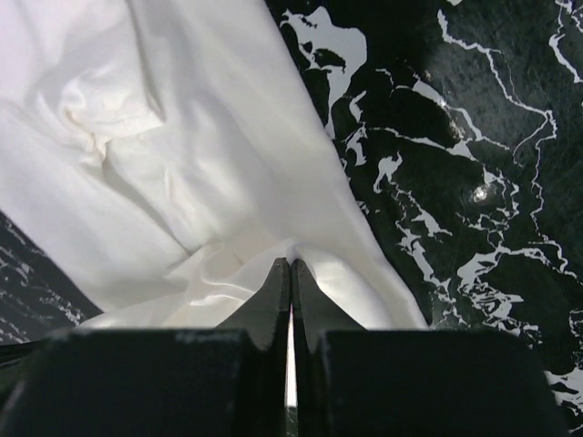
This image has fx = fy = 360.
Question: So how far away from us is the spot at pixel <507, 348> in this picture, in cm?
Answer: Maybe 3.3 centimeters.

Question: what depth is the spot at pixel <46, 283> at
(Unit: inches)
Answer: Maybe 11.8 inches.

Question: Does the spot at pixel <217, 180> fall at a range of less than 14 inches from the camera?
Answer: yes

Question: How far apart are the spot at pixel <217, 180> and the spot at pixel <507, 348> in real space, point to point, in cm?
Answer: About 17.5 centimeters apart.

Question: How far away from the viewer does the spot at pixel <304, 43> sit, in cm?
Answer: Its depth is about 15.6 centimeters.

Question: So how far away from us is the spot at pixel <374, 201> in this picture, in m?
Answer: 0.190 meters or so.

